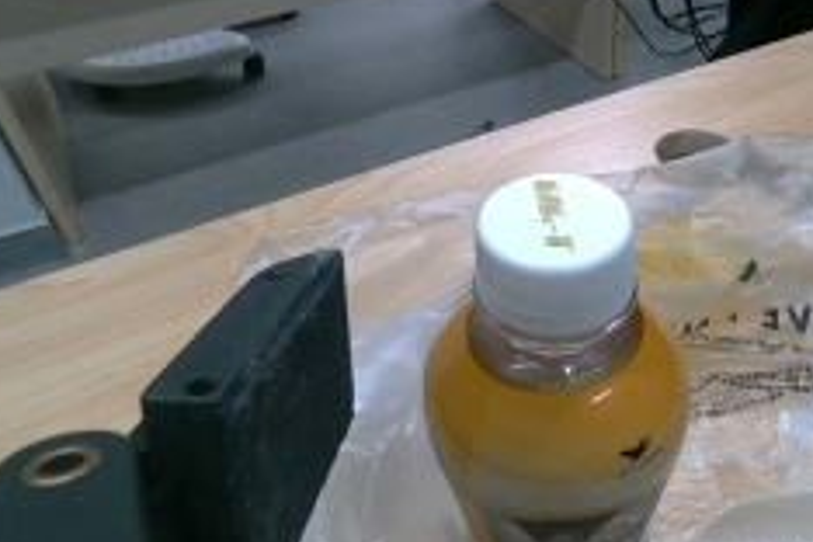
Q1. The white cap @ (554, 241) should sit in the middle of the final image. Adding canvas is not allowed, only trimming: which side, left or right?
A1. Left

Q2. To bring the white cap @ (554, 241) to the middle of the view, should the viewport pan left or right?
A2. Right

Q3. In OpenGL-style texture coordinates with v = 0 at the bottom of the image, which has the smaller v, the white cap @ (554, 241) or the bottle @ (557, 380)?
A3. The bottle

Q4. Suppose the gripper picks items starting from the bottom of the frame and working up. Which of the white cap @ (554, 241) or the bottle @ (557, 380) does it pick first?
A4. The bottle

